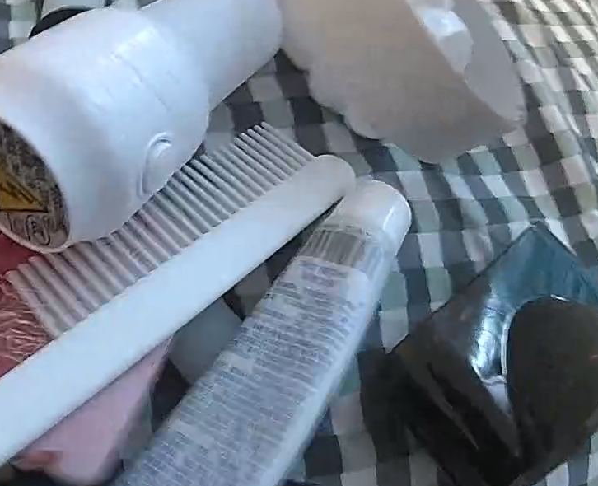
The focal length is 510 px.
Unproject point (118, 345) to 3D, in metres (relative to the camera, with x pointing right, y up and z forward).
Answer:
(-0.036, -0.021, 0.095)

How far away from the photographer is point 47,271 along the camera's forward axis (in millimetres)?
105

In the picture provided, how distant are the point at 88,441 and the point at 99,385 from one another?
12mm

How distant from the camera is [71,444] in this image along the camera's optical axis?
85 millimetres

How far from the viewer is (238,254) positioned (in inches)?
4.65

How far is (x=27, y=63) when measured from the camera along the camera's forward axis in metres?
0.08

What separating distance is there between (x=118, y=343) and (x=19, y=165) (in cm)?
4.1

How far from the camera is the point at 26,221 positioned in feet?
0.32

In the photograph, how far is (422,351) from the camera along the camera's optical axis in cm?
12.4

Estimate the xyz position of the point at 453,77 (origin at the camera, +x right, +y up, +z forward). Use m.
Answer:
(0.048, 0.049, 0.140)

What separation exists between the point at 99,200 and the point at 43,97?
0.02m

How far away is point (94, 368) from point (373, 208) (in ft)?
0.26

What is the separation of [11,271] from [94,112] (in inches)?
1.72

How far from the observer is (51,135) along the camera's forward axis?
85 mm

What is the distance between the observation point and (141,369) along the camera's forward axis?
0.10 meters

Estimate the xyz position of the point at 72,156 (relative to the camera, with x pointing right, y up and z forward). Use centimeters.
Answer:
(-4.1, 1.7, 8.7)

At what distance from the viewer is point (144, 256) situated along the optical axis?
0.366ft
